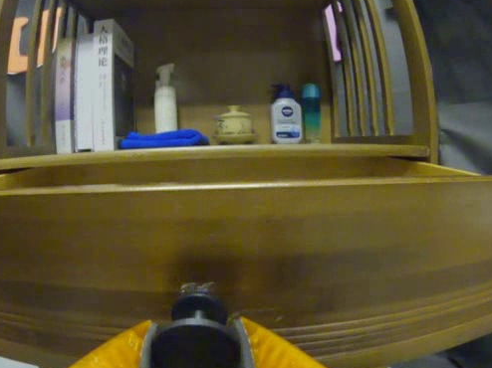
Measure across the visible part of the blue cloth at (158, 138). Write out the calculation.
Actual size ≈ 14.3 cm
Edge pixels: (120, 141), (205, 136)
Apparent size = sqrt((205 - 120)^2 + (141 - 136)^2) = 85 px
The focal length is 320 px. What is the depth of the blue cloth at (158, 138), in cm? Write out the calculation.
Distance from the camera = focal length * actual size / apparent size = 320 * 14.3 / 85 = 53.8 cm
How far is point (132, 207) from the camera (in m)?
0.136
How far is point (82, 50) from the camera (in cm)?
48.1
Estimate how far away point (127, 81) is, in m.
0.596
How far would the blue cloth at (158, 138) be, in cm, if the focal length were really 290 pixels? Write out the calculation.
Distance from the camera = focal length * actual size / apparent size = 290 * 14.3 / 85 = 48.8 cm
